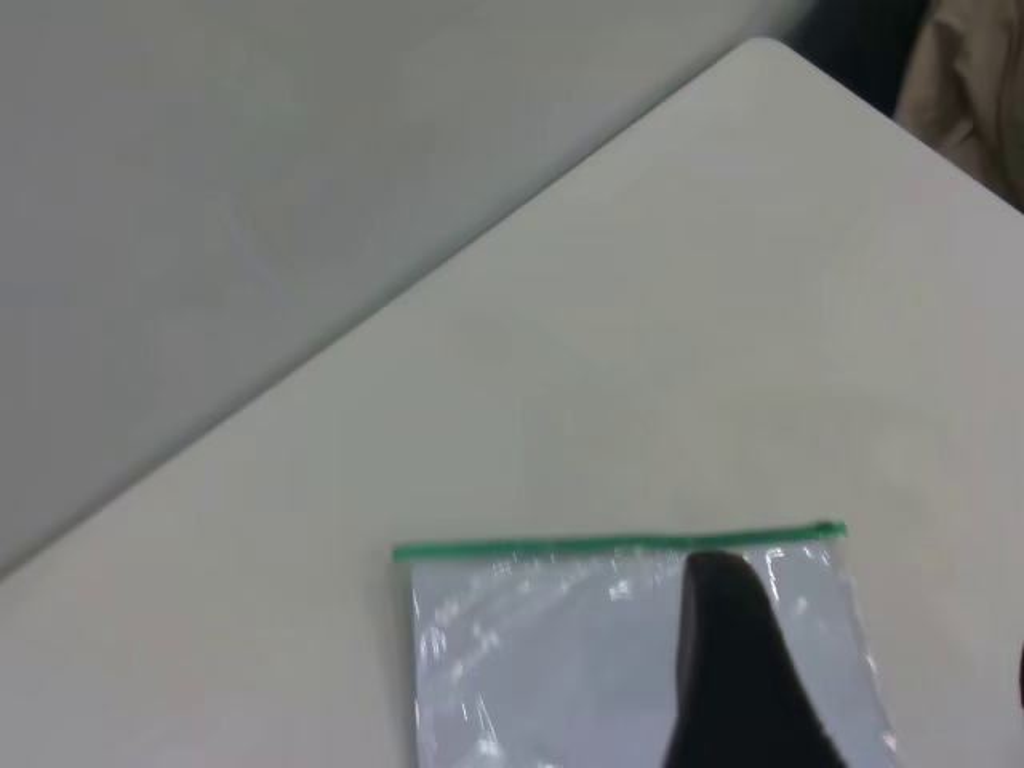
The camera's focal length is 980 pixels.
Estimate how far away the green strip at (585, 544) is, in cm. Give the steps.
True span ≈ 31.1 cm
Opposite edges: (392, 554), (844, 531)
Span in pixels = √((844 - 392)² + (554 - 531)²) = 453 px
Depth = focal length × true span / span in pixels = 980 × 31.1 / 453 = 67.3 cm
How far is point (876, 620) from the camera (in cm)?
65.3
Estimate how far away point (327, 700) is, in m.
0.60
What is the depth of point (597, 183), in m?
0.84
